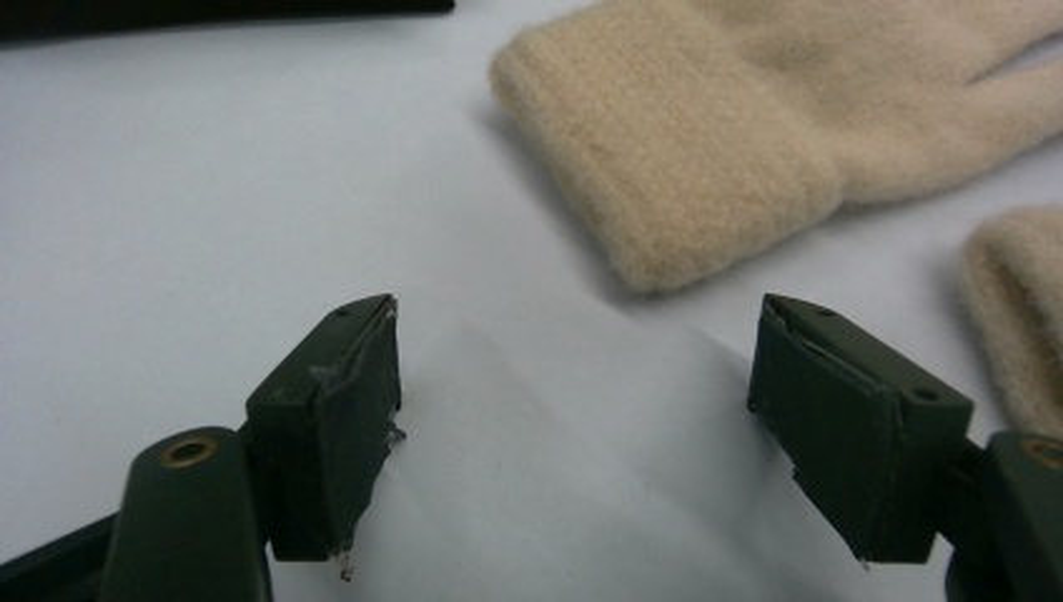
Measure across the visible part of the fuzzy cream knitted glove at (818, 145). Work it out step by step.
Physical size: about 12.0 cm
Opposite edges: (537, 145), (1026, 145)
Apparent size = 1026 - 537 = 489 px
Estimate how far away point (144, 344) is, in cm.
11.7
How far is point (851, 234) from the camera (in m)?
0.13
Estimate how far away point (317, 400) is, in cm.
6.3
